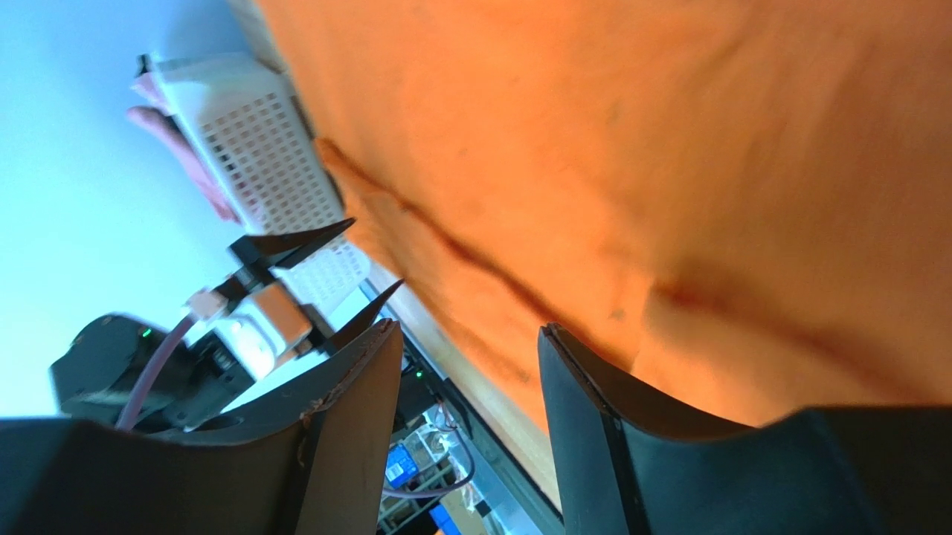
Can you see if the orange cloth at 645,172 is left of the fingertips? No
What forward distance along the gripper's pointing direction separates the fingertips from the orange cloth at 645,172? 1.8 cm
